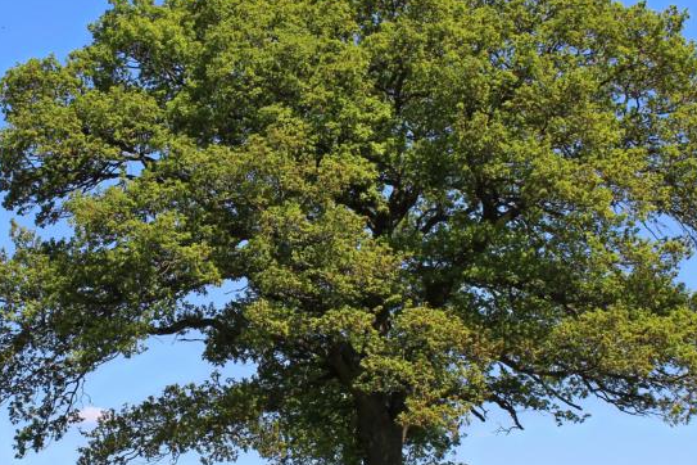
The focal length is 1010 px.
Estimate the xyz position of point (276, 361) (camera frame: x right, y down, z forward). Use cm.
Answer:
(-183, 330, 2581)

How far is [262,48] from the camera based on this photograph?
2459 cm

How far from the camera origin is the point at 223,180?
864 inches

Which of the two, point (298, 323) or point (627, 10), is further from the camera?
point (627, 10)

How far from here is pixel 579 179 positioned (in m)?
22.8

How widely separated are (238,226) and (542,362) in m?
7.45

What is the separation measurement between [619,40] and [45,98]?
13.9 m

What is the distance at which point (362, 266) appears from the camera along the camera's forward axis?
2148 cm

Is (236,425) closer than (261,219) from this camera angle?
No

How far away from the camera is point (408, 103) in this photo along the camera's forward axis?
2549 centimetres

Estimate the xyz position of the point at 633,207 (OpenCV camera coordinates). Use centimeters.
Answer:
(628, -51, 2398)

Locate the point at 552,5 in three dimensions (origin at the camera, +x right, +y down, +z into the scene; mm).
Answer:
(4846, -5450, 26138)

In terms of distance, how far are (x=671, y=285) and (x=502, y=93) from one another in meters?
5.97

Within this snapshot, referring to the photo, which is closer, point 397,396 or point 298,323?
point 298,323

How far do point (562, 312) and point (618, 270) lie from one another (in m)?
1.53

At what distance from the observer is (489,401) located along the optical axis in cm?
2558

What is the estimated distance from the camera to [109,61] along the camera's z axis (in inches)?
1033

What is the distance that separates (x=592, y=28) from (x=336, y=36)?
606 centimetres

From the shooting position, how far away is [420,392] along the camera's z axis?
70.1ft

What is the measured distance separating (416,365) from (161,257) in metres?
5.95

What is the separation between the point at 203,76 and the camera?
973 inches
